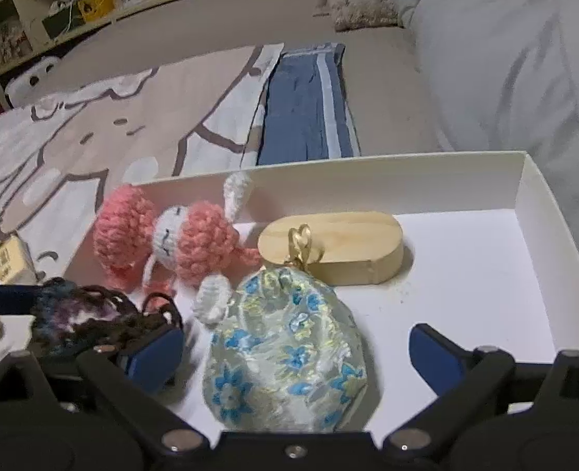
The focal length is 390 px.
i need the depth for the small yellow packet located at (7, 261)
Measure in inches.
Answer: 12.2 in from the camera.
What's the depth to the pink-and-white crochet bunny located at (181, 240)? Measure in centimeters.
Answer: Around 23.5 cm.
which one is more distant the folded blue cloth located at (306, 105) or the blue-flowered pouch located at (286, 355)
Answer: The folded blue cloth, I'd say.
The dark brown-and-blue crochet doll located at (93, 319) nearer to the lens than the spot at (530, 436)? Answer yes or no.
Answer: No.
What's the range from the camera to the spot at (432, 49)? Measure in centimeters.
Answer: Approximately 35.1 cm.
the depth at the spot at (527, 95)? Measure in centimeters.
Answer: Roughly 22.4 cm.
